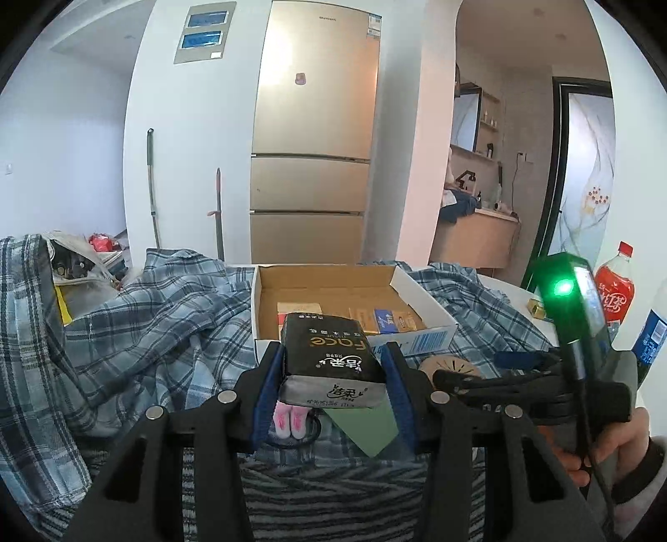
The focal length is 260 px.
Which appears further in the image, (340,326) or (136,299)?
(136,299)

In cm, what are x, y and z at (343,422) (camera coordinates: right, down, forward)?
(0.8, 11.9, 19.3)

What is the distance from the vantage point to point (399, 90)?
1.17 metres

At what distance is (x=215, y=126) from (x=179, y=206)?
0.54 metres

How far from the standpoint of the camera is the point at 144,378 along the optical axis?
185 millimetres

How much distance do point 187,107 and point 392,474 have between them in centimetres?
178.5

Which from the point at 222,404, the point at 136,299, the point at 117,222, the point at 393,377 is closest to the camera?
the point at 222,404

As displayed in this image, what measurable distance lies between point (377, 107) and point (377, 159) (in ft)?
1.31

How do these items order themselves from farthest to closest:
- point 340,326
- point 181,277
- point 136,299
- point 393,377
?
point 181,277, point 136,299, point 340,326, point 393,377

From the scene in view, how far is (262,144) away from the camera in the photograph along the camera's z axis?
0.92 meters

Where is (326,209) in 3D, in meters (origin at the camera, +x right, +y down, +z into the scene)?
(-0.032, -0.321, 1.117)

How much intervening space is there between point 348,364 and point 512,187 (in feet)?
7.61

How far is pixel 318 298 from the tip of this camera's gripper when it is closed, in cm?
26.5

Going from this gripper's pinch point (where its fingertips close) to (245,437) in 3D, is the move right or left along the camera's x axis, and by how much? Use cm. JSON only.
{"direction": "left", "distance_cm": 2.5}

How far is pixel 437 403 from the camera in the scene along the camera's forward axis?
0.07 meters

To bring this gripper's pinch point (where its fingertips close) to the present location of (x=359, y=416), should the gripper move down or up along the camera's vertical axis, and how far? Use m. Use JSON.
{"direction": "down", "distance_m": 0.079}

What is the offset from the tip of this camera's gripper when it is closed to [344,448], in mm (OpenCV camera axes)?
(9, 101, 46)

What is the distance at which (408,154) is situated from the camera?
47.19 inches

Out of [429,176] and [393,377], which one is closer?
[393,377]

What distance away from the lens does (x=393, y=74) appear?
118.5cm

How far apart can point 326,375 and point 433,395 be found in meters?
0.04

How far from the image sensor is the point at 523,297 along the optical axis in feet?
1.60

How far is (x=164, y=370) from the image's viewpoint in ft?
0.67

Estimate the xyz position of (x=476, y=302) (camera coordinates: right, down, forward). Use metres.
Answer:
(0.243, 0.037, 0.388)

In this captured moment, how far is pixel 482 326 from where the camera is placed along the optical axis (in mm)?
346

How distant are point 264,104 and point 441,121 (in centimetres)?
91.9

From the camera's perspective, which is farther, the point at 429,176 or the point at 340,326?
the point at 429,176
